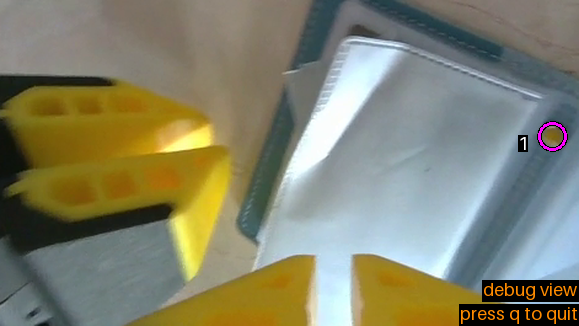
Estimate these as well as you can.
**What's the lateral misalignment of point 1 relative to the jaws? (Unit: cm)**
right by 5.7

